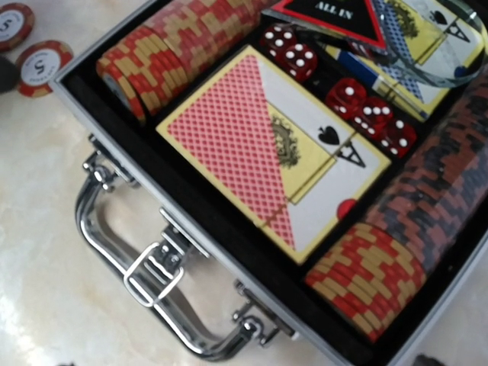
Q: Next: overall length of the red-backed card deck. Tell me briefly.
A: Approximately 9.0 centimetres.
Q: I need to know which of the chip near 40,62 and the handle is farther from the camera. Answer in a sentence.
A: That's the chip.
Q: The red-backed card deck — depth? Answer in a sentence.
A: It's about 17.1 centimetres away.
